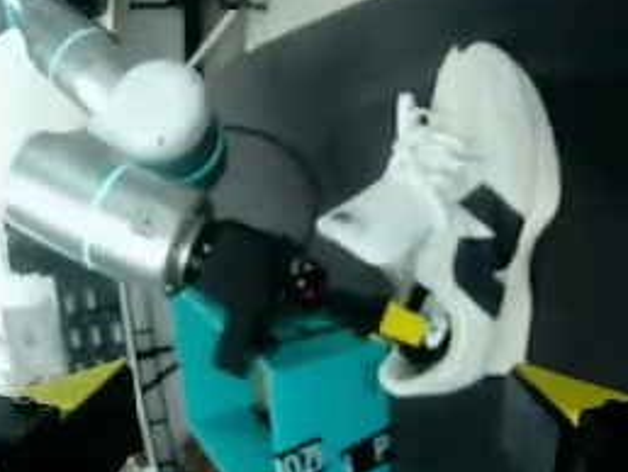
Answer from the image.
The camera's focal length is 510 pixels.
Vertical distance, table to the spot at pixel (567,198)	0.0 inches
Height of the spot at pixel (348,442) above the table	2.6 inches
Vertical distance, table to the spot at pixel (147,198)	10.6 inches
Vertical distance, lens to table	13.8 inches
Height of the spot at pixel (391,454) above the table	0.0 inches
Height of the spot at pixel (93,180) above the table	12.2 inches
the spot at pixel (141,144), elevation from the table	10.5 inches
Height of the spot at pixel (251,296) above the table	8.3 inches
